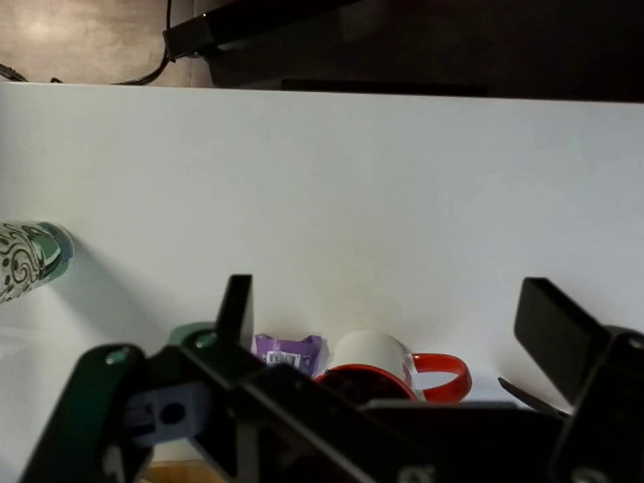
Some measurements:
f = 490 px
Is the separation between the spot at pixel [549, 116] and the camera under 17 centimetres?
no
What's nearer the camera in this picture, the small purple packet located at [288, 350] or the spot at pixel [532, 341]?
the spot at pixel [532, 341]
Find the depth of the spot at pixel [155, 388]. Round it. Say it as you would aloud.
eleven centimetres
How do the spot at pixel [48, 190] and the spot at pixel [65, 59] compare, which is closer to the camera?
the spot at pixel [48, 190]
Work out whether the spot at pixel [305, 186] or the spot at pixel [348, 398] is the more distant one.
the spot at pixel [305, 186]
